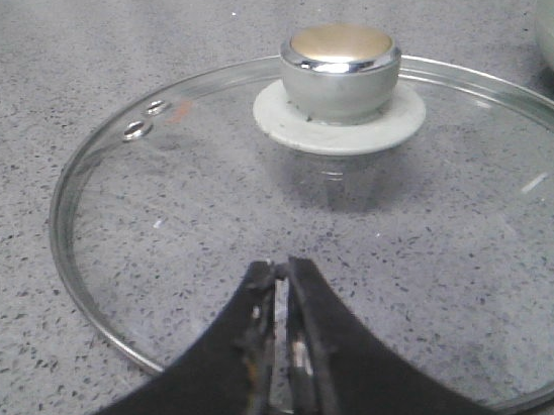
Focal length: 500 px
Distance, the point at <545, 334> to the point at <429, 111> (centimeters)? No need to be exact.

15 cm

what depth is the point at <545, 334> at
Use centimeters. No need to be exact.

16 cm

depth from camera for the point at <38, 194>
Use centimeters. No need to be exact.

23 cm

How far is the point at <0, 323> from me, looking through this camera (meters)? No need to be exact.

0.17 m

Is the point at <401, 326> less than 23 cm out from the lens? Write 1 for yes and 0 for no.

1

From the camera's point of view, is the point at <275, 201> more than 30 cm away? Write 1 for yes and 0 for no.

0

